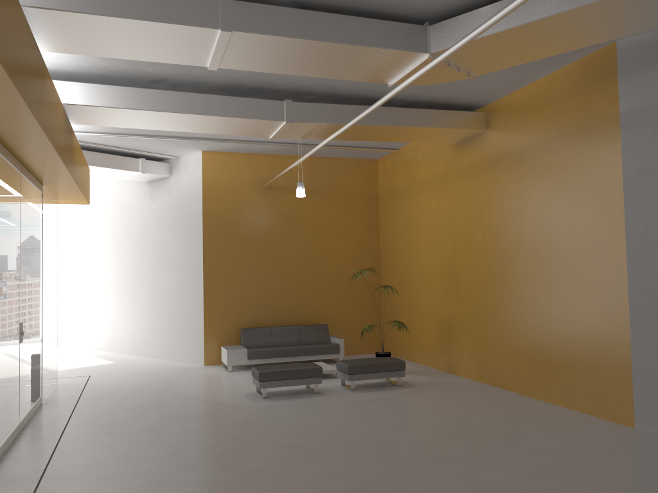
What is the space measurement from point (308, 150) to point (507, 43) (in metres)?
6.86

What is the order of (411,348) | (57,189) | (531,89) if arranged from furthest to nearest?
(411,348) > (57,189) > (531,89)

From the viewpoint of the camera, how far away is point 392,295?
12.6m

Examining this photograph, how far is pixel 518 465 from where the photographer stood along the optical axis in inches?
211

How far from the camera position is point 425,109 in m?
8.82

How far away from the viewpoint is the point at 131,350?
1371 cm

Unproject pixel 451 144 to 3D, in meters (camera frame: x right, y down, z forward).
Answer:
(2.19, -1.84, 10.22)

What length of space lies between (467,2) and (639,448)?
481cm

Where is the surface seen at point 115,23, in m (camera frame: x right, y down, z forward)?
(-1.90, -1.99, 5.08)

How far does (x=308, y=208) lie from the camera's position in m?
12.7

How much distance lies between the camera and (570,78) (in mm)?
7405

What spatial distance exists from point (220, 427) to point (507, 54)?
17.6 feet

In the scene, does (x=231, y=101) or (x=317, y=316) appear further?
(x=317, y=316)

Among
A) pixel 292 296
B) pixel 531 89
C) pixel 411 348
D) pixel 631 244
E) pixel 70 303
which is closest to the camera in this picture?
pixel 631 244

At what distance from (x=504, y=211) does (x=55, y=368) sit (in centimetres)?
801

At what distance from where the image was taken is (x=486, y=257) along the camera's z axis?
920cm

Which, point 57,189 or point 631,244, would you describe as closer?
point 631,244

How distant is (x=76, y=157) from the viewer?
8.53 meters

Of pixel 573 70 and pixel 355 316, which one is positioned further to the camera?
pixel 355 316

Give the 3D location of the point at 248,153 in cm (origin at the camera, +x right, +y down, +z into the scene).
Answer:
(-175, -201, 1234)

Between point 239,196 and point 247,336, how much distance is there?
2979 mm

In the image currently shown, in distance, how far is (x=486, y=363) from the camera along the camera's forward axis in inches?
363

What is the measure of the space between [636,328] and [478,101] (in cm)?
421
